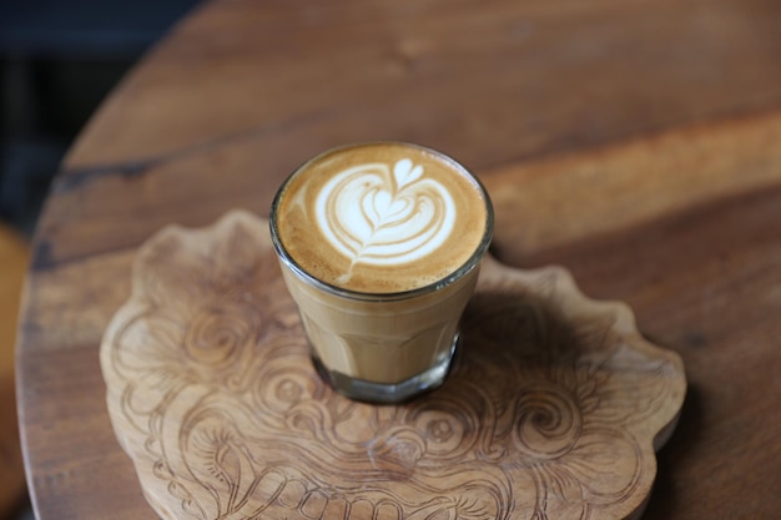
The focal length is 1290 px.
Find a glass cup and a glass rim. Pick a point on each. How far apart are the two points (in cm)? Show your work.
Glass cup: at (379, 257), depth ≈ 49.7 cm
Glass rim: at (398, 293), depth ≈ 47.3 cm
Offset across the image ≈ 1.5 cm
Depth offset = 49.7 − 47.3 = 2.4 cm
Distance = √(offset across the image² + depth offset²) = √(1.5² + 2.4²) = 2.8 cm
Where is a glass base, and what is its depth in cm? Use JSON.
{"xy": [384, 388], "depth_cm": 53.1}
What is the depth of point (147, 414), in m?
0.513
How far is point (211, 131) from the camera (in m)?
0.653
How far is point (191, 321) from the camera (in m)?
0.551
